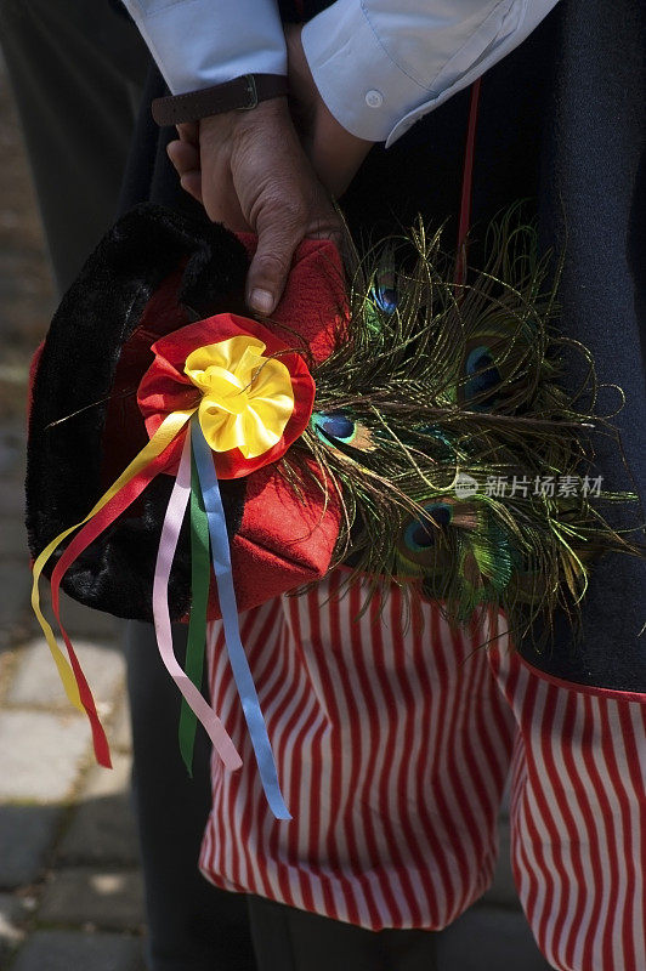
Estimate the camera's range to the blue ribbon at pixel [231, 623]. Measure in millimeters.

Roughly 1236 millimeters from the viewpoint.

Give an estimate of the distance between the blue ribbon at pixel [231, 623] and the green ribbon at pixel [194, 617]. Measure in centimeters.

approx 2.7 centimeters

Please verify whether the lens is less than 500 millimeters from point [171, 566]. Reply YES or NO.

NO

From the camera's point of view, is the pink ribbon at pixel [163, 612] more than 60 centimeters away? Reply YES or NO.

YES

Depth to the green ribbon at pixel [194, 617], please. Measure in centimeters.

I'd say 123.7 centimeters.

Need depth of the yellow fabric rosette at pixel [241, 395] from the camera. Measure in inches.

Looks like 47.5 inches.

